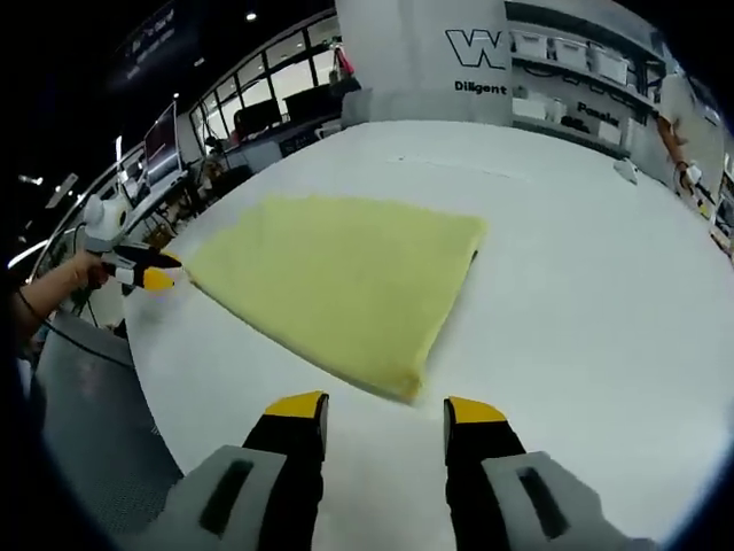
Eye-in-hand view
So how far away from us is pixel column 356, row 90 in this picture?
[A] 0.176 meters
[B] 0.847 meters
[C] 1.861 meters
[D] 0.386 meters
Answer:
C
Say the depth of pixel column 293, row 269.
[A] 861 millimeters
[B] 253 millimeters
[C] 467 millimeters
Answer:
B
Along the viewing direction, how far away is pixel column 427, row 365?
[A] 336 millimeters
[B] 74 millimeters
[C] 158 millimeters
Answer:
C
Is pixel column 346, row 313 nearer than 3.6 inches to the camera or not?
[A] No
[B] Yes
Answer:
A
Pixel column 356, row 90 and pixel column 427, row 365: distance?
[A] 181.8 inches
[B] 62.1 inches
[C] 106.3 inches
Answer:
C
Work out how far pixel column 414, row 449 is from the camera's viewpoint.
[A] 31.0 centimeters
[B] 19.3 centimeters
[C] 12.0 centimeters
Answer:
C
